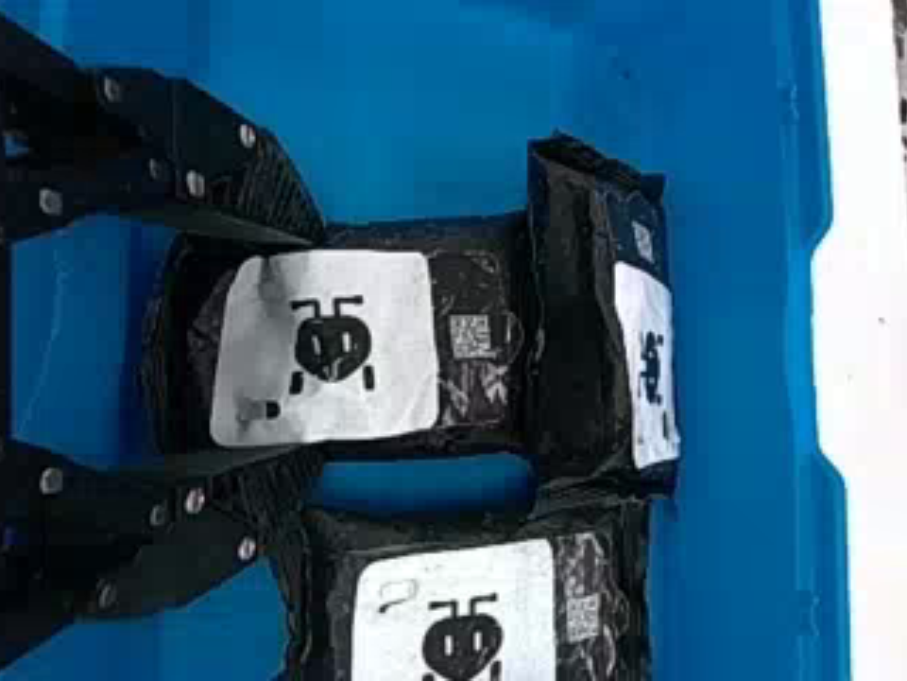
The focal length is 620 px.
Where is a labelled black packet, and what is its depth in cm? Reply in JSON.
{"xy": [469, 361], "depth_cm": 19.1}
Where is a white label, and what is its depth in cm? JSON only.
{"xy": [330, 364], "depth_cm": 17.4}
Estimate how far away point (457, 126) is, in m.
0.23
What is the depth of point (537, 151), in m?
0.20
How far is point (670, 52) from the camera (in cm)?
25.6
